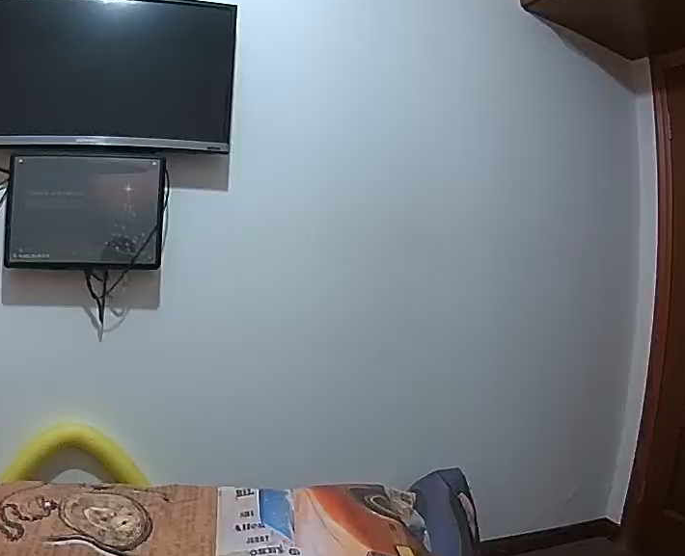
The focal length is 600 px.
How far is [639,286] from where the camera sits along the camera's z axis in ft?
7.381

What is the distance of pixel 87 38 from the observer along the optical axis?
1344 millimetres

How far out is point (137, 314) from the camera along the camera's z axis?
1.468 metres

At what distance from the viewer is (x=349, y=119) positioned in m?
1.718

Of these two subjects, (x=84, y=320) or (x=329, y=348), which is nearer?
(x=84, y=320)

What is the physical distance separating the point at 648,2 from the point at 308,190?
1408mm

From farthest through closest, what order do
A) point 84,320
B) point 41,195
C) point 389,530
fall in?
point 84,320
point 41,195
point 389,530

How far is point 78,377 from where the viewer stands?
4.596ft

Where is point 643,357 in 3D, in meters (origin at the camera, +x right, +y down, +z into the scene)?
(1.244, 0.259, 2.196)

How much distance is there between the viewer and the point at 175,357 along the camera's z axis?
1.508 meters

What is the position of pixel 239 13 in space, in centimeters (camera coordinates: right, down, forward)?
(-26.1, -77.6, 158.4)

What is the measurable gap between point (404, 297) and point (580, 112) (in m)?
1.088

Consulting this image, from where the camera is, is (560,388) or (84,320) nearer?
(84,320)

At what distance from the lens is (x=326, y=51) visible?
169.0cm

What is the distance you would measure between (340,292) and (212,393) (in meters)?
0.461

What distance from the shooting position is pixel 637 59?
7.377ft

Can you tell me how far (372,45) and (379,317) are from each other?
842mm

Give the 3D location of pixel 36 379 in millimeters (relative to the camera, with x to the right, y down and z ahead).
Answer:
(-777, 238, 1353)

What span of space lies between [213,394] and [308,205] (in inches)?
23.08

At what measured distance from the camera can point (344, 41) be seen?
171.6 cm

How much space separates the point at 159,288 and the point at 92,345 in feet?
0.755

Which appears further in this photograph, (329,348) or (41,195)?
(329,348)

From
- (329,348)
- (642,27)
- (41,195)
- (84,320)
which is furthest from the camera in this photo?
(642,27)
